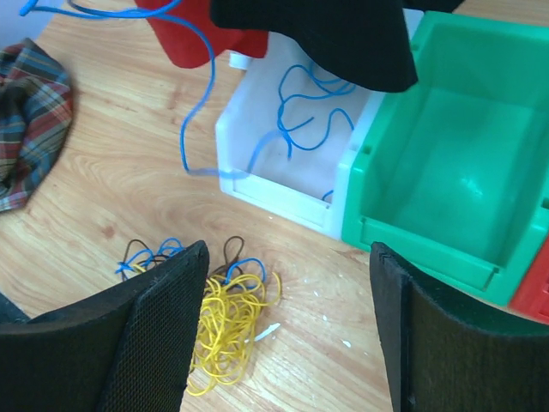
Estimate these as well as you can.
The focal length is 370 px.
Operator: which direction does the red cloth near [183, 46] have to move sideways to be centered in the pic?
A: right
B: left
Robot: A: right
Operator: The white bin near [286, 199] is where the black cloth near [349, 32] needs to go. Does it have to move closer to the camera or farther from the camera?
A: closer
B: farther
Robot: B: farther
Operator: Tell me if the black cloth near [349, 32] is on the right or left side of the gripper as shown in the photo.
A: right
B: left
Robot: A: right
